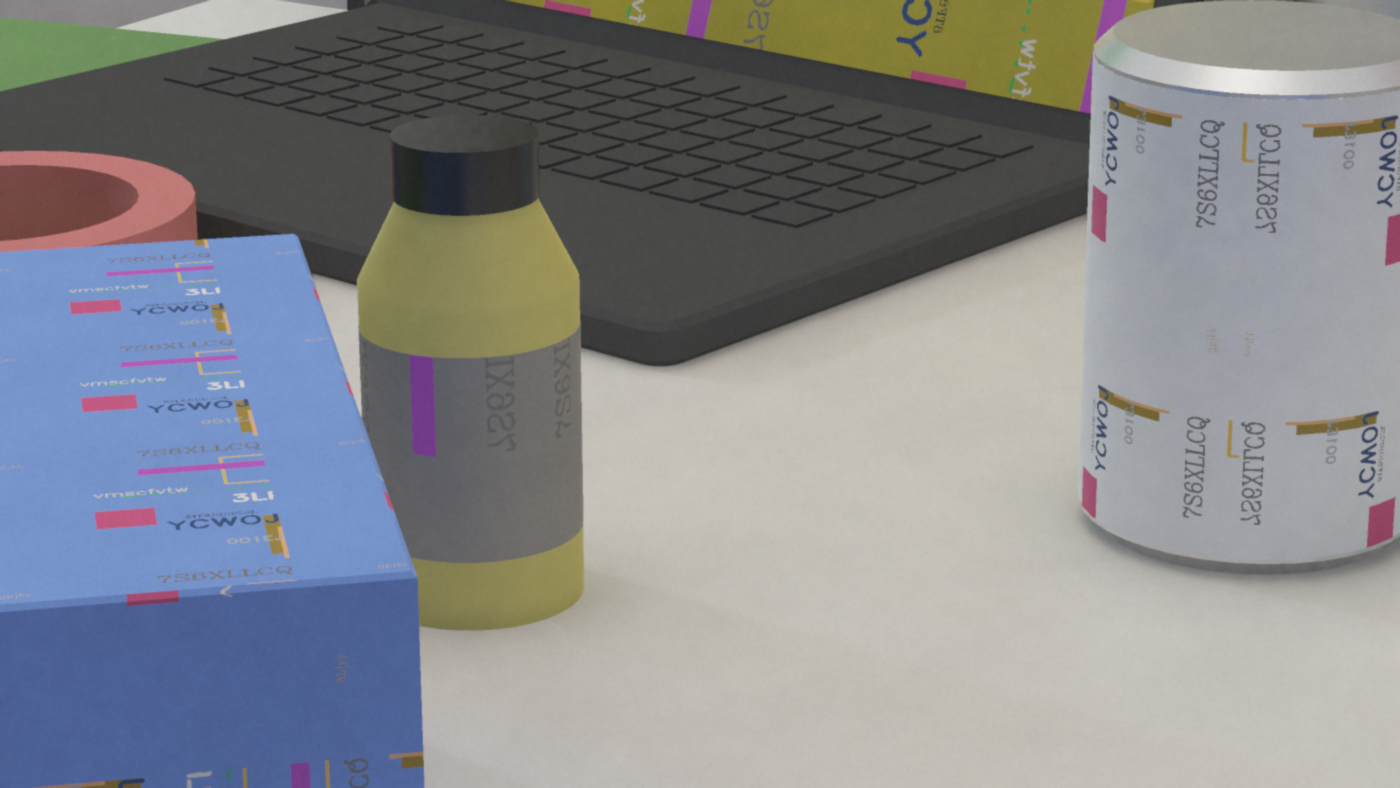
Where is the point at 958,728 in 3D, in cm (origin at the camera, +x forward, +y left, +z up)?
(65.3, -5.0, -6.4)

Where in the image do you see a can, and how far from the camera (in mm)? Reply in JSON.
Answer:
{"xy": [1244, 286], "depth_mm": 702}

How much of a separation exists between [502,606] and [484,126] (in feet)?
0.32

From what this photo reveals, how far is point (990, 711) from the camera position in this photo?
66.1cm

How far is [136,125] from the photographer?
3.416ft

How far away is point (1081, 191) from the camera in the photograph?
0.98 metres

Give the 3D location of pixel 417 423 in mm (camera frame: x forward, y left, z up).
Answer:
(687, 57, -6)

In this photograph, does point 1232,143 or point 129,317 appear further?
point 1232,143

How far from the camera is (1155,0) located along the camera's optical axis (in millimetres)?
1005

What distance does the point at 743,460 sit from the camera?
79.4cm

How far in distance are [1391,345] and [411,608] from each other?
0.998 ft

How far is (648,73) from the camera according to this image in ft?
3.60

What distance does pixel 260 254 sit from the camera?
622 mm

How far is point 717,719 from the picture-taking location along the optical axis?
0.66 m

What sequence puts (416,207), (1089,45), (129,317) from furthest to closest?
(1089,45)
(416,207)
(129,317)

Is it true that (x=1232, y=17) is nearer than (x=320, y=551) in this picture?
No

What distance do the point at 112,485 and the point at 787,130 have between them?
1.771 feet

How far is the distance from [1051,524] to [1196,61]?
11.5cm
